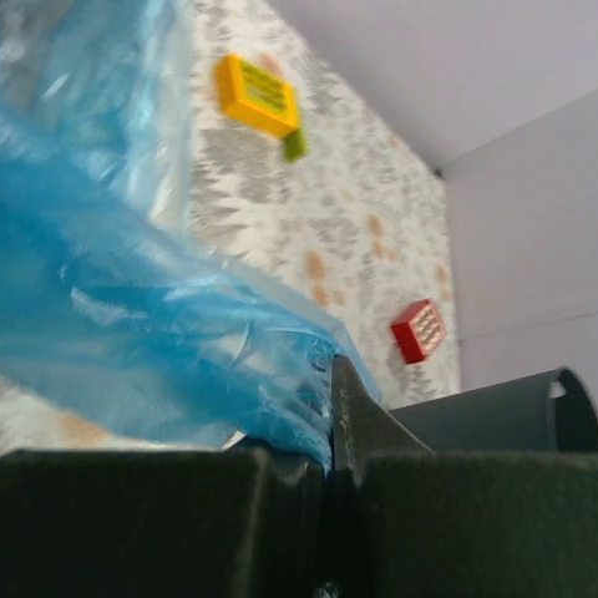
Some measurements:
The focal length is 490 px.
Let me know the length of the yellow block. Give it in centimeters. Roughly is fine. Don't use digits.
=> Eleven centimetres.
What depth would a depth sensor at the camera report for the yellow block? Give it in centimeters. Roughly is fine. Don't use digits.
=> Fifty-six centimetres.
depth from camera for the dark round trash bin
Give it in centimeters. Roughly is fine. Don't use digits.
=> Forty centimetres.
